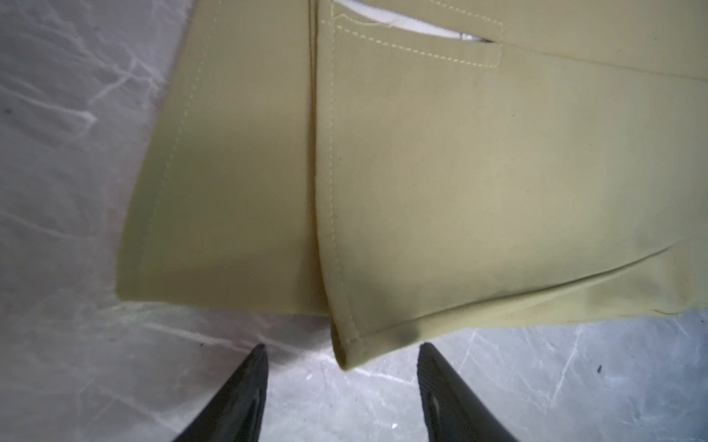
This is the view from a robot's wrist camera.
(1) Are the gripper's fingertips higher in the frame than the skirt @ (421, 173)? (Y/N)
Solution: N.
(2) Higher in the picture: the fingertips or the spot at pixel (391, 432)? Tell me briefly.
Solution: In the picture, the fingertips appear higher than the spot at pixel (391, 432).
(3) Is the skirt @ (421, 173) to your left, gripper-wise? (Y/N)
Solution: N
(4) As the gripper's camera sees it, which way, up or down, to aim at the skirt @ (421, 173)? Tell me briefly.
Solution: In the camera picture, the vertical way to aim at the skirt @ (421, 173) is up.
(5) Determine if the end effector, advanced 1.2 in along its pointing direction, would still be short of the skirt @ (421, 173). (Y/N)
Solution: Y
